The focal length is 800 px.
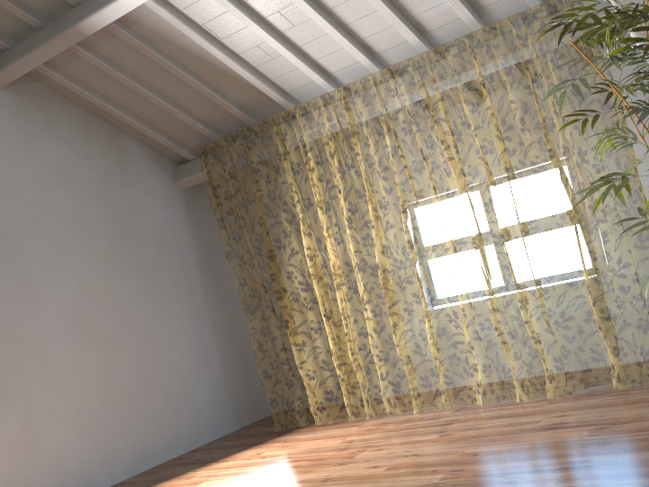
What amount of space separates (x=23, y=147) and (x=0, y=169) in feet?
1.02

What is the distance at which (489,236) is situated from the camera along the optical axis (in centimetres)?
1388

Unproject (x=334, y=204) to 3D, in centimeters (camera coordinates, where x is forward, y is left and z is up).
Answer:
(1615, -20, 79)

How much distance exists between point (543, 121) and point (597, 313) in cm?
440

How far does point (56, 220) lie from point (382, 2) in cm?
304

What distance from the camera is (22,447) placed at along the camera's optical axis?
18.3ft

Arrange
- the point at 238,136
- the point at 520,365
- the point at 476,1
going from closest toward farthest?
1. the point at 476,1
2. the point at 520,365
3. the point at 238,136

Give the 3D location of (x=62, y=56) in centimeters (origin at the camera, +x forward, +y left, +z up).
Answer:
(613, 205, 147)

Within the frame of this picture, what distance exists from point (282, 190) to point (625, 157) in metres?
7.31

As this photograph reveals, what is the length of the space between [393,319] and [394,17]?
17585 millimetres

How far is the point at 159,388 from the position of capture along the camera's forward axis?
676 centimetres

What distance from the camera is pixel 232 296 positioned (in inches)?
307

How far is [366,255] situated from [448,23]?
10081 millimetres

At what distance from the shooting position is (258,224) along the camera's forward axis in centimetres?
1753

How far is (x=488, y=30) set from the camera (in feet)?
43.0

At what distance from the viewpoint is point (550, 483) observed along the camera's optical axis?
3.67 meters

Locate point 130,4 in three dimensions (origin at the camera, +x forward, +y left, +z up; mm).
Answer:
(5187, 1286, 1585)

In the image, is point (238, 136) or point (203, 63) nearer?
point (203, 63)

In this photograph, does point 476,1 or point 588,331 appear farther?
point 588,331

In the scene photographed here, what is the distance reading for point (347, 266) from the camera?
52.8ft

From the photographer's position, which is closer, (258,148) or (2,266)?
(2,266)

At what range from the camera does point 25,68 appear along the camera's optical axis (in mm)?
5850

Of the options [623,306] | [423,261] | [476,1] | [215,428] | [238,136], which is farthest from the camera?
[238,136]
